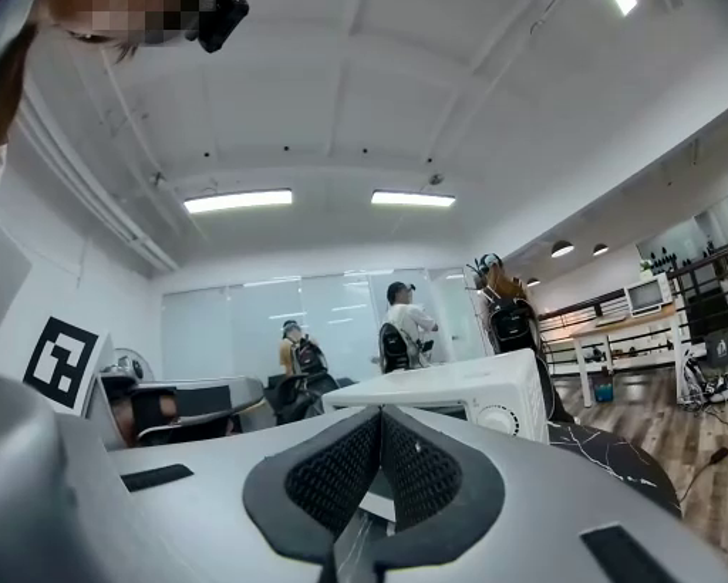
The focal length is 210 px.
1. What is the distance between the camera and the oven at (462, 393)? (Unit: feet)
The camera is separated from the oven at (462, 393) by 0.8 feet.
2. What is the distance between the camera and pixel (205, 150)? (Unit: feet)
The camera is separated from pixel (205, 150) by 7.2 feet.
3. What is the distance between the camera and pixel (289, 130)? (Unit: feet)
The camera is separated from pixel (289, 130) by 7.6 feet.
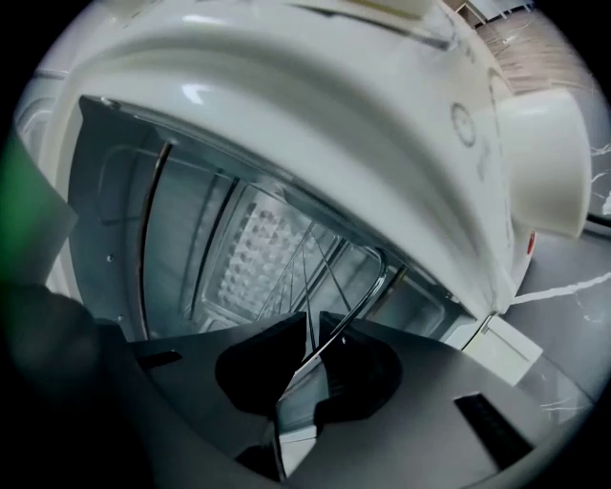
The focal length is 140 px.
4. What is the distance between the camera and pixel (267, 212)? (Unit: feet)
The camera is separated from pixel (267, 212) by 0.8 feet.
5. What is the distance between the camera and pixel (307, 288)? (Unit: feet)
The camera is separated from pixel (307, 288) by 0.9 feet.
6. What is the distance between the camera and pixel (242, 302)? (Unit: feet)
The camera is separated from pixel (242, 302) by 1.0 feet.
